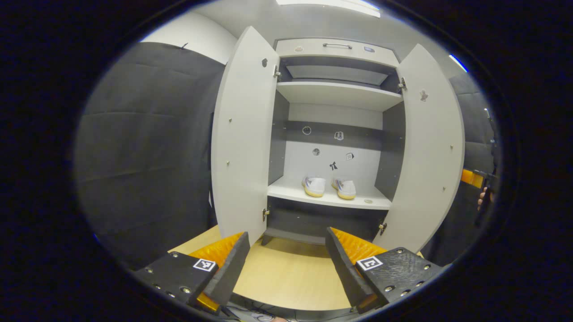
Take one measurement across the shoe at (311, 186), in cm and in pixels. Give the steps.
Real span: about 9.2 cm
Edges: (302, 185), (324, 188)
Apparent span = sqrt((324 - 302)^2 + (188 - 185)^2) = 22 px
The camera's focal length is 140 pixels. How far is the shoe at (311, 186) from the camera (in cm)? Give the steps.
Distance = focal length * real span / apparent span = 140 * 9.2 / 22 = 58.5 cm
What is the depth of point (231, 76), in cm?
24.8
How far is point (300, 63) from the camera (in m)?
0.499
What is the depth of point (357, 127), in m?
0.689
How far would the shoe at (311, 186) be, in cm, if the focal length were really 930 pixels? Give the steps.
Distance = focal length * real span / apparent span = 930 * 9.2 / 22 = 388.9 cm
